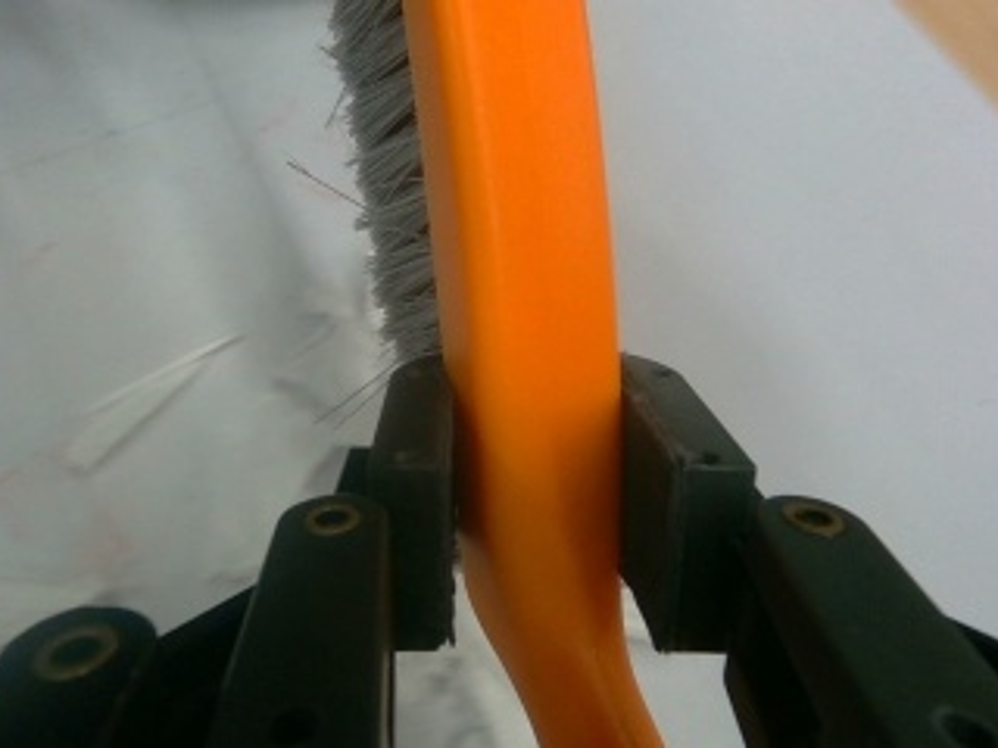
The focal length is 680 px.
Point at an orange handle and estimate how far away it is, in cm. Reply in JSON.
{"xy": [519, 294], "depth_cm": 8.4}
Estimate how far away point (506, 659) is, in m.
0.10
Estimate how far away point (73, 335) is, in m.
0.23
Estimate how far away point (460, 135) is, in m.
0.08
